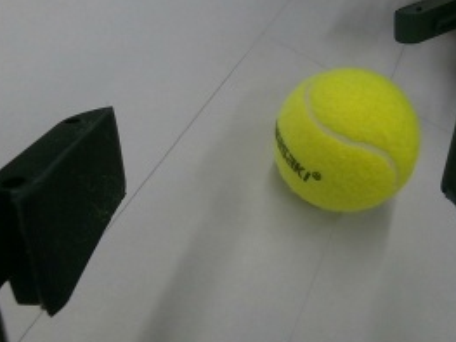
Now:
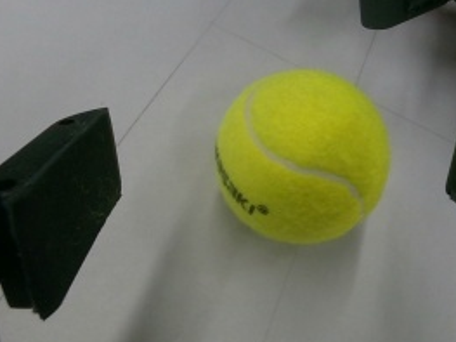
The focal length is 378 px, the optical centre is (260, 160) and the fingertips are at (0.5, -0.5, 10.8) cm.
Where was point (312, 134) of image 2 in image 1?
[360, 115]
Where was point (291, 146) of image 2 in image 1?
[343, 123]
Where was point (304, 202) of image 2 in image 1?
[352, 169]
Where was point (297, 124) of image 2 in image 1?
[348, 107]
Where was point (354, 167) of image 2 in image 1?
[393, 143]
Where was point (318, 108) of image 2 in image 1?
[365, 96]
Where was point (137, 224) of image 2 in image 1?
[202, 193]
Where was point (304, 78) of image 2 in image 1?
[352, 74]
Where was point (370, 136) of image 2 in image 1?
[405, 120]
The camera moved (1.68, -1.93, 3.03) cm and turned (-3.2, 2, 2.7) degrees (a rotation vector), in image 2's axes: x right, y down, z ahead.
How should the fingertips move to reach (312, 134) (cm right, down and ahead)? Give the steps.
In image 1: (360, 115)
Lens distortion: small
With the camera's turn undone = (360, 115) rotated by (3.2, -2, -2.7) degrees = (344, 90)
Parallax in y = 90 - 134 = -44 px
Pixels from centre = 90 - 160 = -70 px
Depth = (focal length * move down - pixels from centre * move ahead) / parallax = (378 * (-1.93) - (-70) * 3.03) / (-44) = (-729.54 - (-212.1)) / (-44) = -517.44 / (-44) = 11.8 cm
Right of the camera = (x - centre x) * depth / focal length = (312 - 260) * 11.8 / 378 = 1.6 cm
Down from the camera = (y - centre y) * depth / focal length = (134 - 160) * 11.8 / 378 = -0.8 cm
From the fingertips = (right, down, depth) - fingertips = (1.6, -0.8, 11.8) - (0.5, -0.5, 10.8) = (1.1, -0.3, 1.0) cm
If I closed now, would that point be between the fingertips? maybe
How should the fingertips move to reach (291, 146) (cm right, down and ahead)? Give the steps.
In image 1: (343, 123)
Lens distortion: small
With the camera's turn undone = (343, 123) rotated by (3.2, -2, -2.7) degrees = (327, 98)
Parallax in y = 98 - 146 = -48 px
Pixels from centre = 98 - 160 = -62 px
Depth = (focal length * move down - pixels from centre * move ahead) / parallax = (378 * (-1.93) - (-62) * 3.03) / (-48) = (-729.54 - (-187.86)) / (-48) = -541.68 / (-48) = 11.3 cm
Right of the camera = (x - centre x) * depth / focal length = (291 - 260) * 11.3 / 378 = 0.9 cm
Down from the camera = (y - centre y) * depth / focal length = (146 - 160) * 11.3 / 378 = -0.4 cm
From the fingertips = (right, down, depth) - fingertips = (0.9, -0.4, 11.3) - (0.5, -0.5, 10.8) = (0.4, 0.1, 0.5) cm
If I closed now, would that point be between the fingertips? yes
